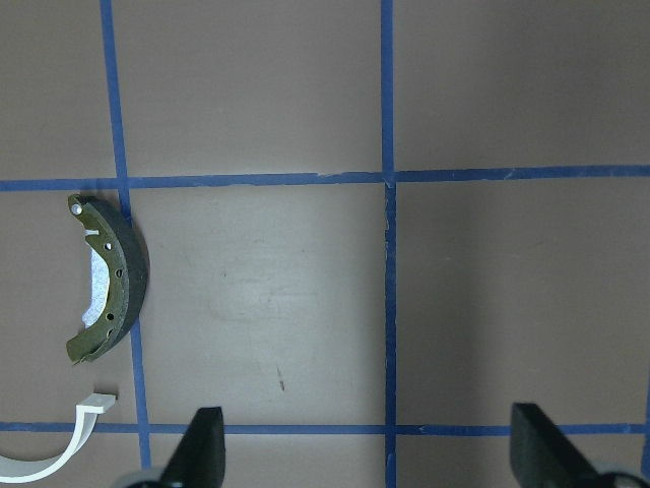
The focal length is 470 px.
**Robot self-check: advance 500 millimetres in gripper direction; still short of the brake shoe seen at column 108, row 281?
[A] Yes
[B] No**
B

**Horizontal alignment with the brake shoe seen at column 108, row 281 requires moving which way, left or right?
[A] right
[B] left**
B

